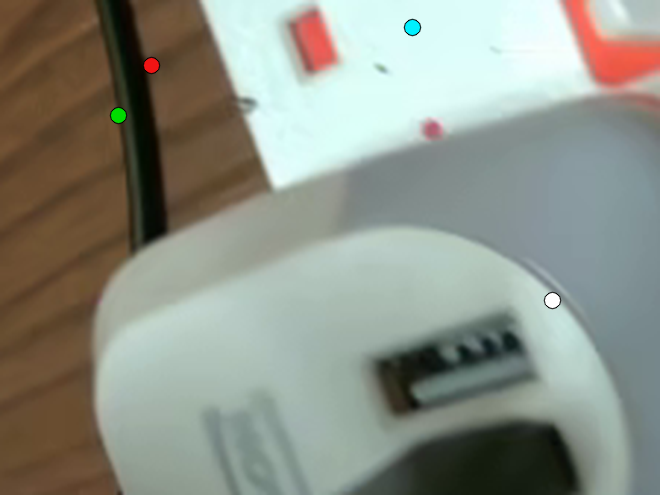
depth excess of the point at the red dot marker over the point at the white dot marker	3 in.
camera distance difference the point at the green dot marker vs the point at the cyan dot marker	2 in.
